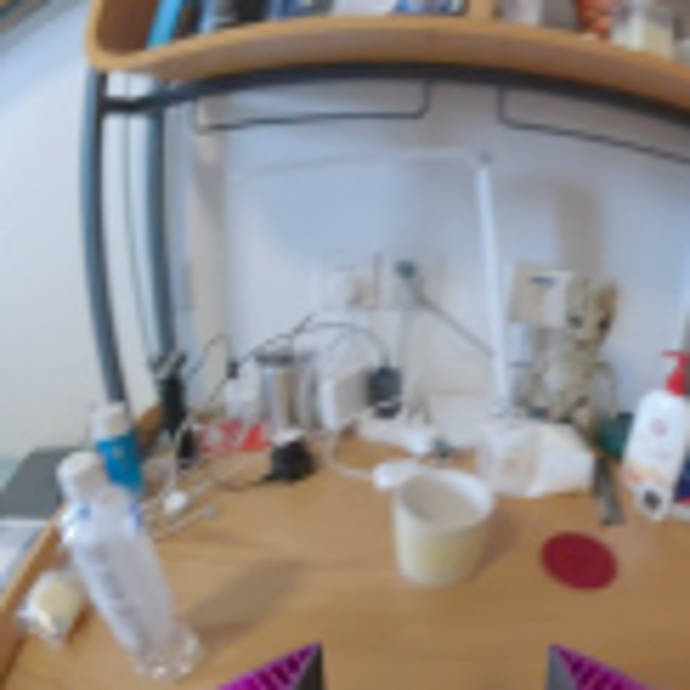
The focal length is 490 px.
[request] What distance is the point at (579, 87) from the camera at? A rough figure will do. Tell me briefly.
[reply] I'd say 480 millimetres.
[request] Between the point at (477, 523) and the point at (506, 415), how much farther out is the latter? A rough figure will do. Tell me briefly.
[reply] Just about 274 millimetres.
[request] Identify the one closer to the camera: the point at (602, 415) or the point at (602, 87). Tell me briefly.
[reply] It's the point at (602, 87).
